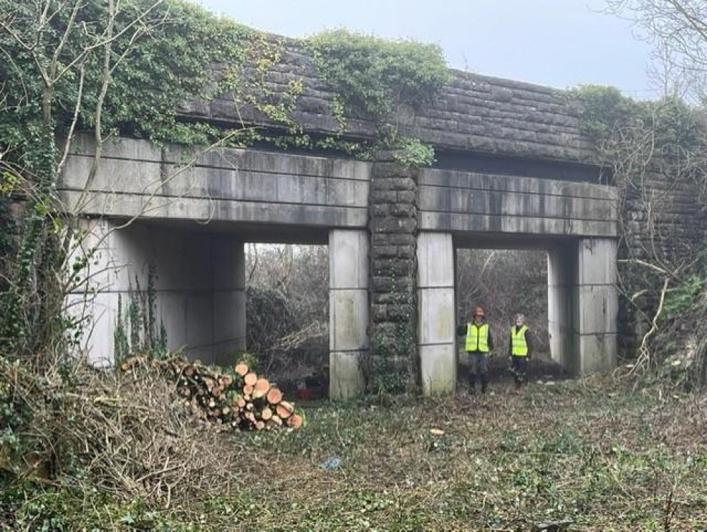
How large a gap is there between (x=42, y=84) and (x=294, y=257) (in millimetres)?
15521

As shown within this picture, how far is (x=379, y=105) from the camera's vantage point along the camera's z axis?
11578mm

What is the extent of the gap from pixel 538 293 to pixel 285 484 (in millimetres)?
17695

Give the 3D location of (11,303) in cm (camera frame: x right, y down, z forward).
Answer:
(-350, 39, 634)

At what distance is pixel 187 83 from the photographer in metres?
10.3

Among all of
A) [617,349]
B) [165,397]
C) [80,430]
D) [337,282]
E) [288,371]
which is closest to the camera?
[80,430]

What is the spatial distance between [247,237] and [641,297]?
8944 mm

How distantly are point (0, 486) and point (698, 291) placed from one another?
12737 mm

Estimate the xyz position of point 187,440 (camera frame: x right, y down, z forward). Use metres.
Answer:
(-1.70, 1.79, 6.35)

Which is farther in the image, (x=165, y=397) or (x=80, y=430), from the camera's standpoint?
(x=165, y=397)

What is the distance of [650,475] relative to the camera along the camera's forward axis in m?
5.94

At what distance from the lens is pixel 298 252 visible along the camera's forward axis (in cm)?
2478

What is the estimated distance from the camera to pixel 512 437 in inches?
318

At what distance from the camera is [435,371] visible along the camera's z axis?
11484 mm

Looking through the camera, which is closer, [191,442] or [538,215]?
[191,442]

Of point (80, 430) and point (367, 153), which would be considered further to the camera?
point (367, 153)

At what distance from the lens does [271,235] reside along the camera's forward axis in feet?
45.4

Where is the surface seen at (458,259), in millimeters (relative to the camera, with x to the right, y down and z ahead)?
(3873, -222, 22828)

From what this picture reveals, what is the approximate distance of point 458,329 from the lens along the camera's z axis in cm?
1318

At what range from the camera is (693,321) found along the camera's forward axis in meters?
12.4

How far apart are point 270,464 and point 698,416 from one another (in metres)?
5.66

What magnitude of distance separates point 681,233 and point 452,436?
8.99 meters

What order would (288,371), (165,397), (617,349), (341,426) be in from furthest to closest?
(288,371) → (617,349) → (341,426) → (165,397)
